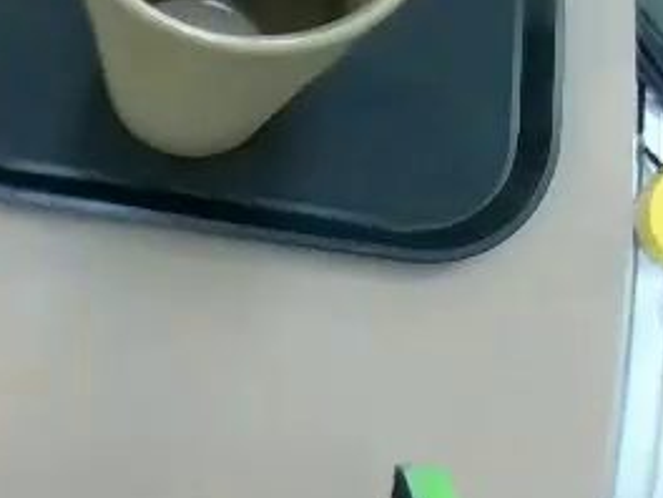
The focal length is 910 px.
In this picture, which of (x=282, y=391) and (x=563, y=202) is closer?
(x=282, y=391)

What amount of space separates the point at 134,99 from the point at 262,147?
80 mm

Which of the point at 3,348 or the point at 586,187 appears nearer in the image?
the point at 3,348

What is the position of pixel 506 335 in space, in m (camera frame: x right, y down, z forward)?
(0.070, 0.034, 0.358)

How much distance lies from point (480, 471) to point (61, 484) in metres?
0.159

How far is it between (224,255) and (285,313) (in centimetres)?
3.1

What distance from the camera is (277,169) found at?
1.103 ft

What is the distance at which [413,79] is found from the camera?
35.5 centimetres

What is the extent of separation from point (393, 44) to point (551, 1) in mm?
73

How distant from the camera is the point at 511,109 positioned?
366 mm

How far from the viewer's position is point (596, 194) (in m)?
0.377

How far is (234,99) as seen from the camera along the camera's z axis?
227 mm

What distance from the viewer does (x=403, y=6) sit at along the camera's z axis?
1.177ft

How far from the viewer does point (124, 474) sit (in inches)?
12.34

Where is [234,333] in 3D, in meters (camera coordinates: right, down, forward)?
(-0.035, 0.031, 0.331)

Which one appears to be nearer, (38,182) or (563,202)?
(38,182)

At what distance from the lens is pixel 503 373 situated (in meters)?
0.356

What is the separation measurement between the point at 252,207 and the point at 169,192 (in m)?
0.031

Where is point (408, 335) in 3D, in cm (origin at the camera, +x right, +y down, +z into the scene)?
(3.0, 3.3, 34.8)

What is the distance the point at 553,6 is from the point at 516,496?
19.8 centimetres

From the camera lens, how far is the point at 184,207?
0.328 m
